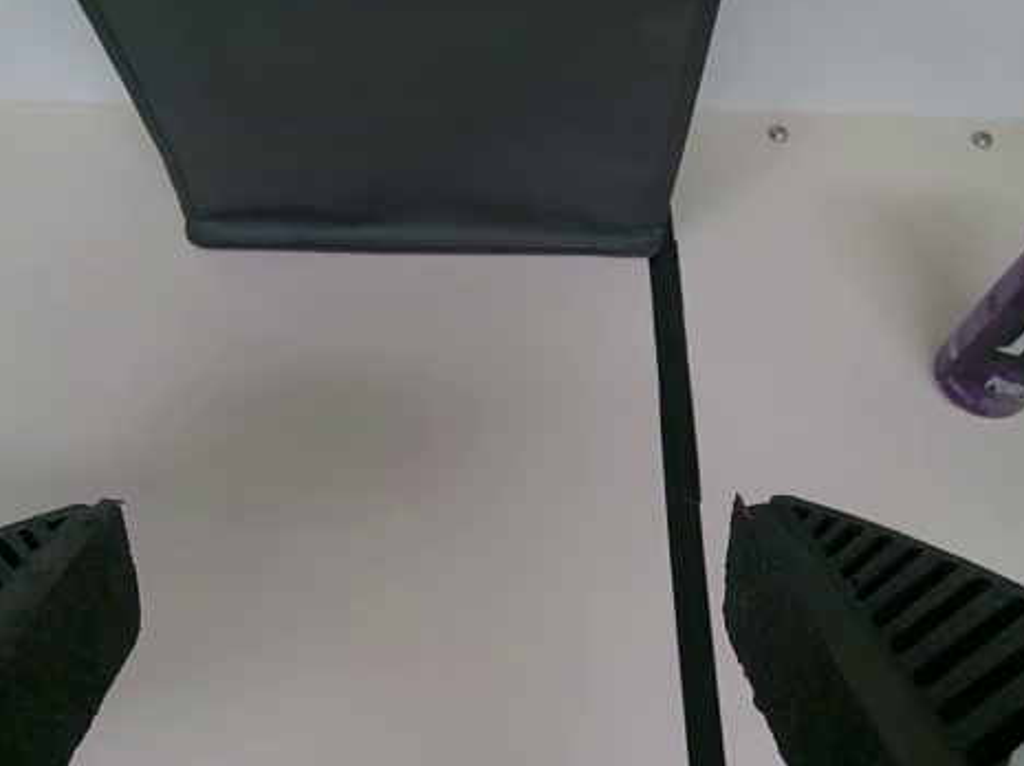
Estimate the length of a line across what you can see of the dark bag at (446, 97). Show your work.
Actual size ≈ 28.8 cm
Opposite edges: (133, 97), (694, 97)
Size in pixels = 694 - 133 = 561 px
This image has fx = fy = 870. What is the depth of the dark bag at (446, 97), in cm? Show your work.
Distance = focal length · actual size / size in pixels = 870 · 28.8 / 561 = 44.7 cm
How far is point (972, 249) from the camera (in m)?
0.547
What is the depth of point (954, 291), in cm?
53.3
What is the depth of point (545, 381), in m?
0.500
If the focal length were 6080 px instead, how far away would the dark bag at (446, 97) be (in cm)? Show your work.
Distance = focal length · actual size / size in pixels = 6080 · 28.8 / 561 = 312.1 cm
